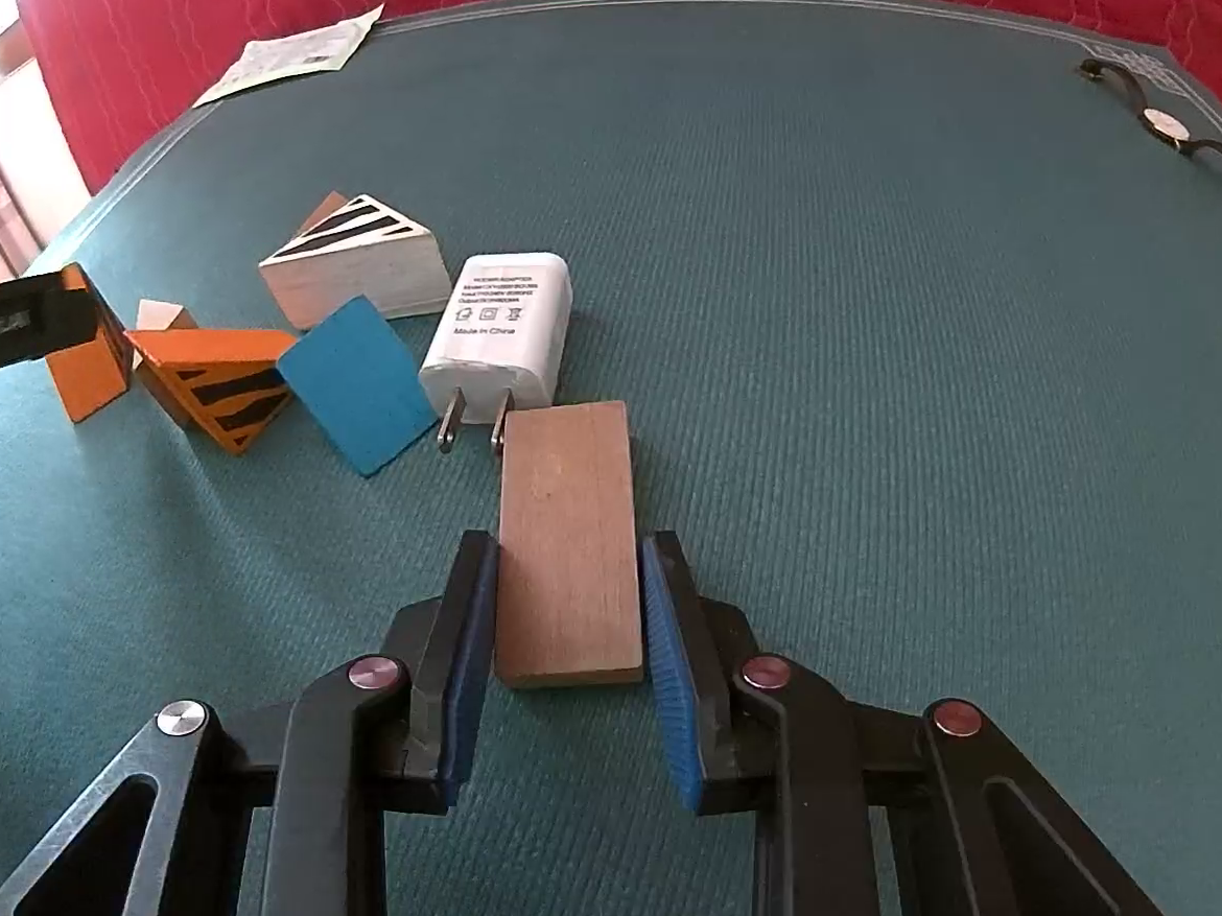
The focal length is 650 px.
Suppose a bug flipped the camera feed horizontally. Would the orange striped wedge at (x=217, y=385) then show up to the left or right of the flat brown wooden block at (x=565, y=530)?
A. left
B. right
B. right

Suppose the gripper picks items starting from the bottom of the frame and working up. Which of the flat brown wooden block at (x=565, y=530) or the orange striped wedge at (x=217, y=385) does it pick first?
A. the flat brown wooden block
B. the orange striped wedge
A. the flat brown wooden block

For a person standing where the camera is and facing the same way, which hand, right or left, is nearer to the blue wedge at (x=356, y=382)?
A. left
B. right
A. left

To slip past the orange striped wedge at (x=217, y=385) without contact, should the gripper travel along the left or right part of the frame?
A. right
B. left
A. right

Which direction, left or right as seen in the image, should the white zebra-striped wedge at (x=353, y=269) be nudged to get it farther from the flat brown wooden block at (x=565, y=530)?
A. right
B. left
B. left

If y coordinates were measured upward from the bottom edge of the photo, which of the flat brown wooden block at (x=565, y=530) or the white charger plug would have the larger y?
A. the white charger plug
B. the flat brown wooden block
A. the white charger plug

